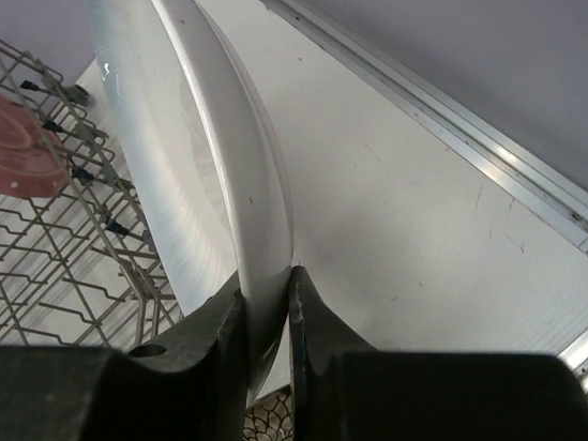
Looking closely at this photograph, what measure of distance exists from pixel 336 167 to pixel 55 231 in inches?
16.29

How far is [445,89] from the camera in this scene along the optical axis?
439 mm

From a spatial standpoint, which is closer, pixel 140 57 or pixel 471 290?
pixel 140 57

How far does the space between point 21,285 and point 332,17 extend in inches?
22.25

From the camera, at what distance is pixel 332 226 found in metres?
0.457

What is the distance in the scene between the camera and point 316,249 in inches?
18.06

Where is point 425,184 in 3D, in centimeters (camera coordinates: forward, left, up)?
(42.9, -13.4, 3.6)

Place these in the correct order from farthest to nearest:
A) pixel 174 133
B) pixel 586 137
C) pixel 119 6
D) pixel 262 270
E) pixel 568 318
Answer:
1. pixel 568 318
2. pixel 586 137
3. pixel 174 133
4. pixel 119 6
5. pixel 262 270

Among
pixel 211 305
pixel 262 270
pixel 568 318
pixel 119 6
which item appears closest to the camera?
pixel 211 305

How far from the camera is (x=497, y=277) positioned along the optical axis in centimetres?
38.9

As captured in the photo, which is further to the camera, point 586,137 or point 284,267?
point 586,137

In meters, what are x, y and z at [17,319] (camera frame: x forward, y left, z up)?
(0.584, 0.393, -0.141)

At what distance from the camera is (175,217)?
24.5cm

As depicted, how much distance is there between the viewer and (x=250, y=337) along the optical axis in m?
0.117

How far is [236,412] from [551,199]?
1.326 ft

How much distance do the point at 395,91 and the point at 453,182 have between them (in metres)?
0.126

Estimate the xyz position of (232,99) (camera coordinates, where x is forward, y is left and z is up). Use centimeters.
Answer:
(12.0, 1.7, 3.5)

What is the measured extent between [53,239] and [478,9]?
578 millimetres

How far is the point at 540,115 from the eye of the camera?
1.147 ft

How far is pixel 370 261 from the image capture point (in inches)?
17.11

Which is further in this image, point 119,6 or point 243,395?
point 119,6

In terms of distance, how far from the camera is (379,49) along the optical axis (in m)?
0.489

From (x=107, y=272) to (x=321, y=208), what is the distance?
0.297m
